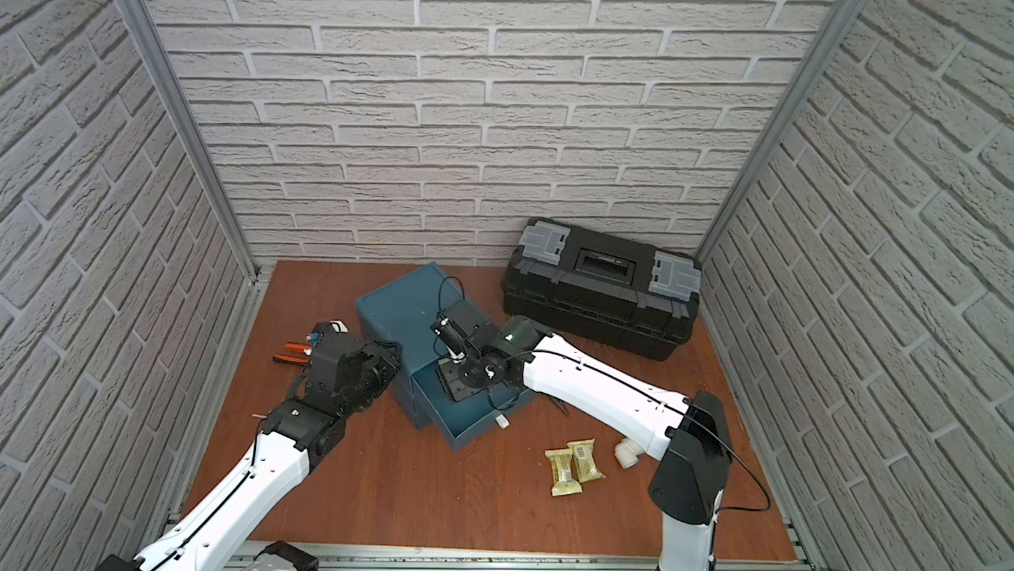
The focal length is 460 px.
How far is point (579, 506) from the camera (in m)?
0.856
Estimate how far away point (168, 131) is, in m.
0.909
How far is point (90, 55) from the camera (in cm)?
70.1
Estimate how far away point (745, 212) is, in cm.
106.2
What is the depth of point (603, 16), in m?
0.805
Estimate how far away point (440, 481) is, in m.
0.886
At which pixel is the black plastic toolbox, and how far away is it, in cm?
(608, 288), 97.0 cm
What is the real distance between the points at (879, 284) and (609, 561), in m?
0.627
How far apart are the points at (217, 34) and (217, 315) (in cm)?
59.6
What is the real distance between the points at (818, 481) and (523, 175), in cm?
82.8
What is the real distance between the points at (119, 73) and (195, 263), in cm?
37.4
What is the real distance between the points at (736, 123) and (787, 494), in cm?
75.6
